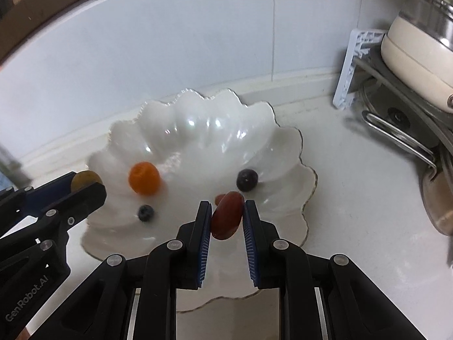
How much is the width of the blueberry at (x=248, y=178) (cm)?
Around 2.6 cm across.
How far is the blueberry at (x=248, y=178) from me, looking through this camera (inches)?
The camera is 9.7 in from the blueberry at (x=248, y=178).
